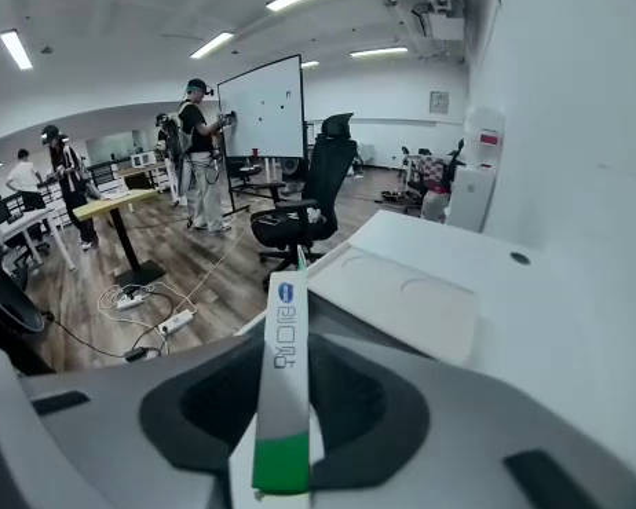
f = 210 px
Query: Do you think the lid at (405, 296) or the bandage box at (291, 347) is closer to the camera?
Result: The bandage box
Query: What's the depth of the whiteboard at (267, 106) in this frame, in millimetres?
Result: ~1596 mm
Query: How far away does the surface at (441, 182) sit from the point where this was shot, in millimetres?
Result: ~2171 mm
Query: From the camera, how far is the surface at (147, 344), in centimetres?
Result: ~95.4 cm
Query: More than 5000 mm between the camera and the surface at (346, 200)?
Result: Nope
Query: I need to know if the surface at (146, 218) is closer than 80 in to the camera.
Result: Nope
